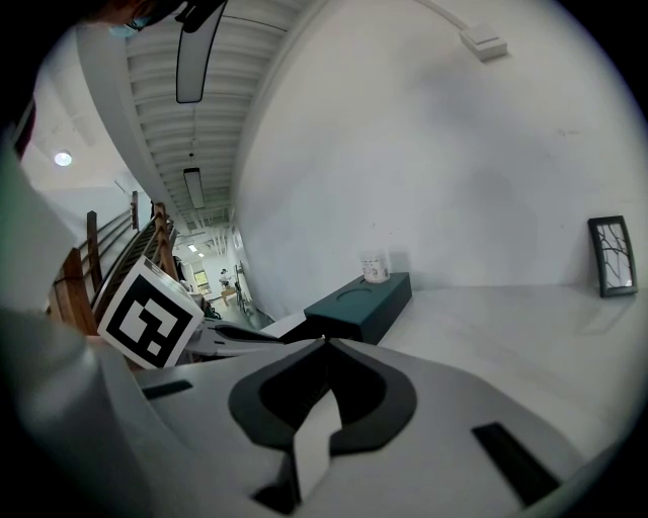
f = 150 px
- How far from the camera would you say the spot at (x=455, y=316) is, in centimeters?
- The depth is 23.9 cm.
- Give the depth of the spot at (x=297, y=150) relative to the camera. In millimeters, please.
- About 660 mm.
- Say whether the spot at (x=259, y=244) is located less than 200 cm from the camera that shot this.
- Yes.
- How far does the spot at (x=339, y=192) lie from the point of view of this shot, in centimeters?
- Around 54.5 cm.
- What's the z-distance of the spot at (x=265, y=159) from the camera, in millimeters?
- Roughly 950 mm.
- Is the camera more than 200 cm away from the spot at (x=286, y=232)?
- No.
